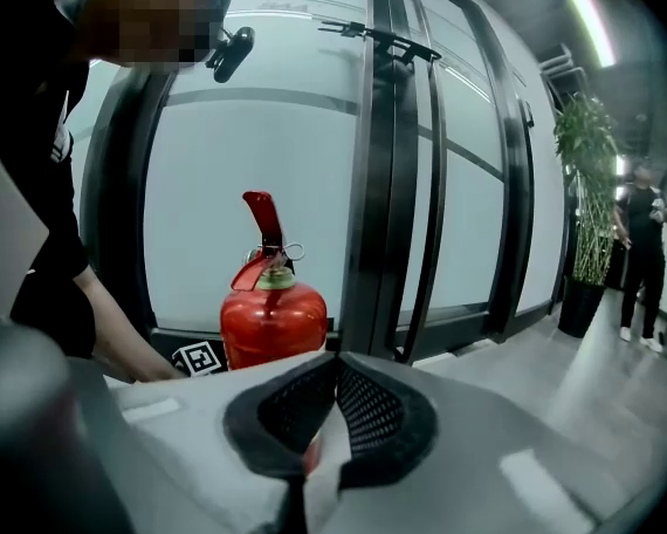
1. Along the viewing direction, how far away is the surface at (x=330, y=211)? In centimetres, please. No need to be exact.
roughly 46 centimeters
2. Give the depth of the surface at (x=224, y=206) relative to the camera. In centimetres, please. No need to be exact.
roughly 39 centimeters
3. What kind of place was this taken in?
An indoor corridor, likely in an office
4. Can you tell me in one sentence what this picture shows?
A wide-angle view from a gripper shows a red fire extinguisher in front of frosted glass doors, with a person close by on the left and another in the background on the right.
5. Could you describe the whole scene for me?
A red fire extinguisher stands in front of dark-framed frosted glass panels, with black gripper fingers in the foreground. Someone in dark clothing is close by on the left, with their face blurred out. On the right, a tall potted plant and another person in dark clothes can be seen along a shiny-floored corridor.
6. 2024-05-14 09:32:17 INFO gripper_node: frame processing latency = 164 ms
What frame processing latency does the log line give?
164 ms
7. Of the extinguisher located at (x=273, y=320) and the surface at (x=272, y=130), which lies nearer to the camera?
the extinguisher located at (x=273, y=320)
